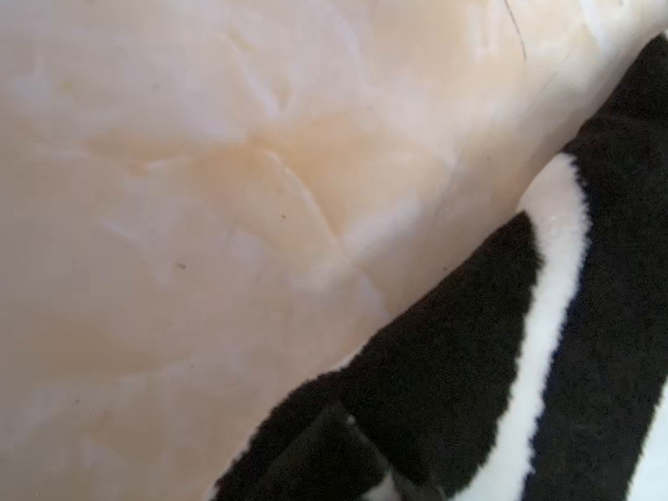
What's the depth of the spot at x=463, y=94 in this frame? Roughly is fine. 12 cm
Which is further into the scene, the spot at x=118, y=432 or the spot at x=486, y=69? the spot at x=486, y=69
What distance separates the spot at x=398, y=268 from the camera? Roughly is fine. 11 cm
